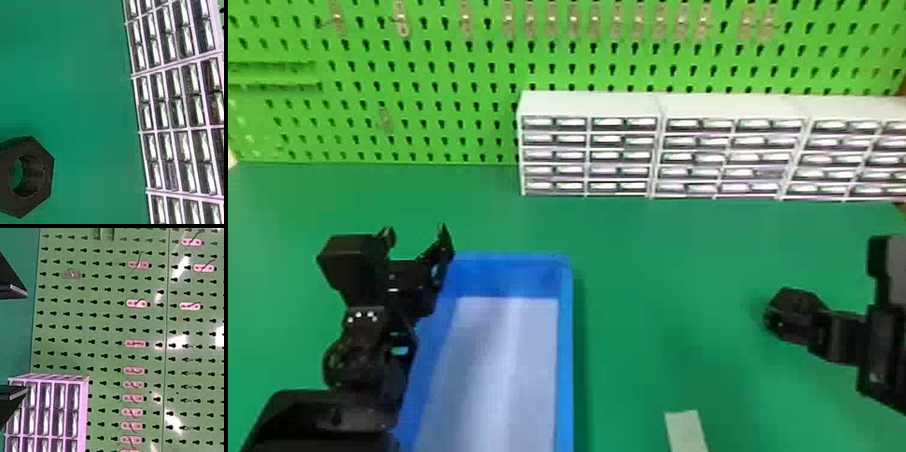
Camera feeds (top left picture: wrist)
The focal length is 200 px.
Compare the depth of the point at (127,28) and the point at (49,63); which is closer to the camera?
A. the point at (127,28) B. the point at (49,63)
B.
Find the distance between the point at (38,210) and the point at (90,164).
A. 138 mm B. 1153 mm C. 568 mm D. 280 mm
A.
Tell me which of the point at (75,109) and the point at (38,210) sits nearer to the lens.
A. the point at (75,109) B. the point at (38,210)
B.
